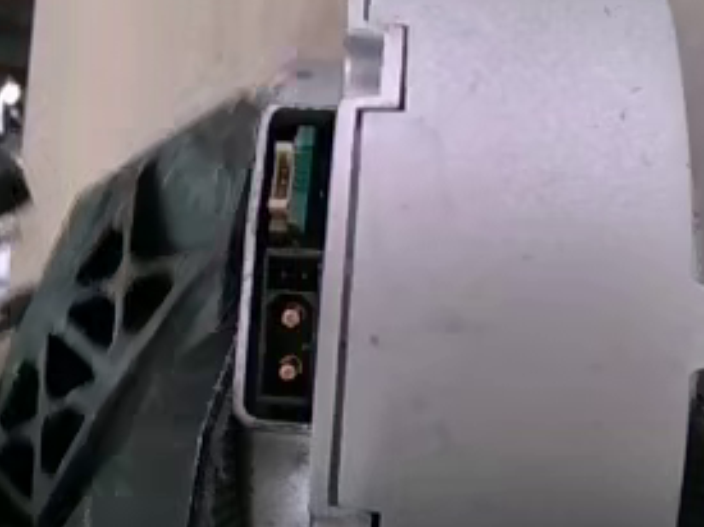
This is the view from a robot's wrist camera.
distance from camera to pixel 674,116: 7.6 cm
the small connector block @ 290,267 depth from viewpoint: 9.1 cm
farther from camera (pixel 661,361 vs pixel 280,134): Pixel 280,134
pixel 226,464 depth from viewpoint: 8.2 cm
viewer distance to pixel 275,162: 9.5 cm
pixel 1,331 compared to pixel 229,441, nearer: Pixel 229,441
